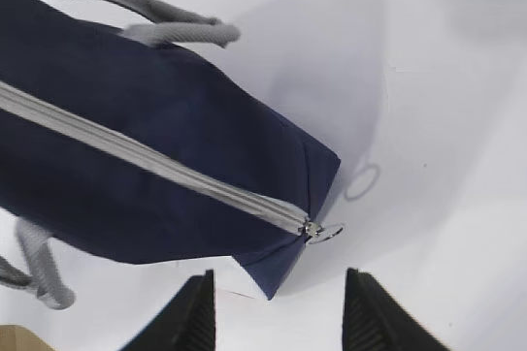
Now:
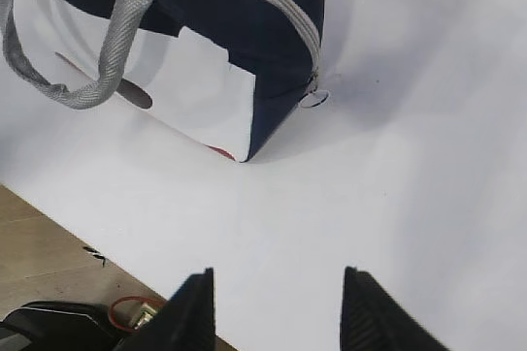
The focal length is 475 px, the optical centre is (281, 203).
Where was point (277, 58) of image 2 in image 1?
[235, 245]
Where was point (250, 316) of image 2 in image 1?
out of view
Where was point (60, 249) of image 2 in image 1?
hidden
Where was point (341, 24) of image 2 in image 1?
[372, 92]
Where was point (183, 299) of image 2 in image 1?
on the gripper
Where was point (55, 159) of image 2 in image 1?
[88, 310]
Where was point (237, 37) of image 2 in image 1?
[166, 249]
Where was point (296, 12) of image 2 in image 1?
[239, 194]
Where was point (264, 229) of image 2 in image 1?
out of view
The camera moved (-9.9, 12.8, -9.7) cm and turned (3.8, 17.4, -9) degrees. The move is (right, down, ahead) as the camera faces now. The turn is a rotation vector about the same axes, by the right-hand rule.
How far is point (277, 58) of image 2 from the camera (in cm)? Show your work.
Match in image 1: (235, 245)
Lens distortion: small
Without the rotation = (235, 245) rotated by (-3.8, -17.4, 9) degrees = (70, 261)
Disparity in x = 70 - 277 = -207 px
Pixels from centre = 70 - 281 = -211 px
Depth = (focal length * move right - pixels from centre * move ahead) / disparity = (475 * (-9.9) - (-211) * (-9.7)) / (-207) = (-4702.5 - 2046.7) / (-207) = -6749.2 / (-207) = 32.6 cm
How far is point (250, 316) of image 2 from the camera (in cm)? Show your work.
Match in image 1: out of view, so can't triangulate
Depth by eye ~ 42.5 cm
